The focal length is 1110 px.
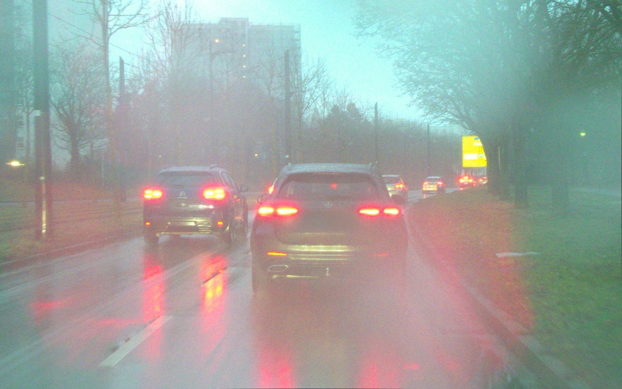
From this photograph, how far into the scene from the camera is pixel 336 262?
12.3m

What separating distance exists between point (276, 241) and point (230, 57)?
3610cm

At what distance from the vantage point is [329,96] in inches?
482

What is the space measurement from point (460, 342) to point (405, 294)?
783mm

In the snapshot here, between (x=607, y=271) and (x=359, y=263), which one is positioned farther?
(x=607, y=271)

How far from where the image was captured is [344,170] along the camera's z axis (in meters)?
12.4

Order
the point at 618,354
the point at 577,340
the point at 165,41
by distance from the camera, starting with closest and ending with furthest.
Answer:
the point at 618,354
the point at 577,340
the point at 165,41

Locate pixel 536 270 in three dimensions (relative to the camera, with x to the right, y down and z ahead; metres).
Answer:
(3.23, 1.12, 15.72)

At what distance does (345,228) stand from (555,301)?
243 centimetres

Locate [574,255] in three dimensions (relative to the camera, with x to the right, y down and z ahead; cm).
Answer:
(412, 99, 1719)

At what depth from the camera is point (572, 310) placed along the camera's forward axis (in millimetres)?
10530

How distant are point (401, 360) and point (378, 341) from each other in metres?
0.34

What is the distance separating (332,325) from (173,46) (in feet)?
86.7

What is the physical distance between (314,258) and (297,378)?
132 centimetres

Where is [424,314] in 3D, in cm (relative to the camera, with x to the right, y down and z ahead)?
(127, 135, 1216)

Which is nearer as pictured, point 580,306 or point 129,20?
point 580,306

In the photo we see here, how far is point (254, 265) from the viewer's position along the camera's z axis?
12.3m

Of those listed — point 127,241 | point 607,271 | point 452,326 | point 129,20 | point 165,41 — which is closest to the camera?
point 452,326

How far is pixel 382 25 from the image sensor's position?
32.8 m

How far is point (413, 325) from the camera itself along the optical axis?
12.2 m

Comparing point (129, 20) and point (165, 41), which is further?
point (165, 41)

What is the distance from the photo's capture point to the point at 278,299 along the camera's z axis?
40.1 feet

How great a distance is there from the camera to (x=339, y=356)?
12188 mm
